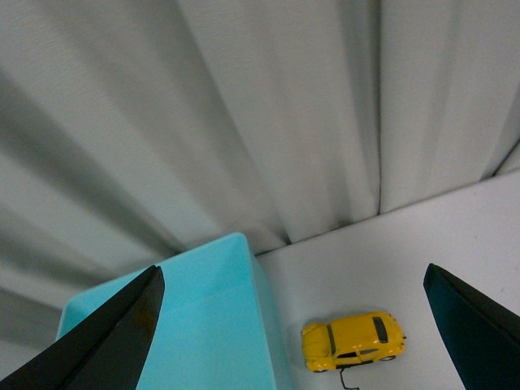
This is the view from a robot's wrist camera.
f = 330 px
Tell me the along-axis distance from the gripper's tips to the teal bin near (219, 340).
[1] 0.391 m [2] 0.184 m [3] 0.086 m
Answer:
2
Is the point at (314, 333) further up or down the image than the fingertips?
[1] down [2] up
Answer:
1
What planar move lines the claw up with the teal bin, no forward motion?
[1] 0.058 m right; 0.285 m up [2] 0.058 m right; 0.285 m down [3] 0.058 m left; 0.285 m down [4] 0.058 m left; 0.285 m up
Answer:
3
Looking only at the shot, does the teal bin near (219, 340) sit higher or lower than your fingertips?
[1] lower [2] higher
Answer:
1
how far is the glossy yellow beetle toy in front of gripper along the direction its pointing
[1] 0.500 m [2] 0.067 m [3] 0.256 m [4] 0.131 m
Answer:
4
